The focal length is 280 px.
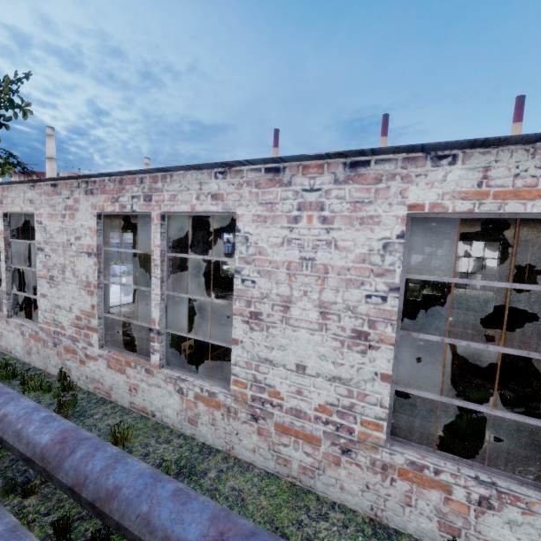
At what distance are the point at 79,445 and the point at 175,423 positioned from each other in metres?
2.46

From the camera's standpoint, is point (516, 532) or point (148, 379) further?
point (148, 379)

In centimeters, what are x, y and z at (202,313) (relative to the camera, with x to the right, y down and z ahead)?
(-170, 108, 711)

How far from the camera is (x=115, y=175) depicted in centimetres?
587

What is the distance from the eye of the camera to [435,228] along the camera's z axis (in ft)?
38.4

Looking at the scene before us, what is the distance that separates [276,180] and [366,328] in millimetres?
2519

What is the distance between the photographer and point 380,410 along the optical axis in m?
3.87

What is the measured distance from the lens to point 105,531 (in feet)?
12.3

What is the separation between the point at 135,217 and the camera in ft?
25.5

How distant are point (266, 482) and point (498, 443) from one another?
3687 mm

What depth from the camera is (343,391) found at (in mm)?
4083

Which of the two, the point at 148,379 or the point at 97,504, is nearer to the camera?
the point at 97,504

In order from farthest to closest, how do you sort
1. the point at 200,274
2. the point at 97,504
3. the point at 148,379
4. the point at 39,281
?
1. the point at 200,274
2. the point at 39,281
3. the point at 148,379
4. the point at 97,504

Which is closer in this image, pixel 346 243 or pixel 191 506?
pixel 191 506

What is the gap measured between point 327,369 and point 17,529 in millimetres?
3551

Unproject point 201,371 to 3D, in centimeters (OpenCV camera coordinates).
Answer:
(-169, 248, 702)

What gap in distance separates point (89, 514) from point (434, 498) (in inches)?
181

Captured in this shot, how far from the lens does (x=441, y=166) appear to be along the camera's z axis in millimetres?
3325

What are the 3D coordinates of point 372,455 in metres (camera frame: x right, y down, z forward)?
(1.43, 2.58, 3.97)

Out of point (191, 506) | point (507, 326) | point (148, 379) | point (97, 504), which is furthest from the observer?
point (507, 326)

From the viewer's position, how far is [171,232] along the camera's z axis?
5.72 meters

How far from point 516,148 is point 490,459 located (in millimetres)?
4598

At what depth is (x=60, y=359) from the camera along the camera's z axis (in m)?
7.43
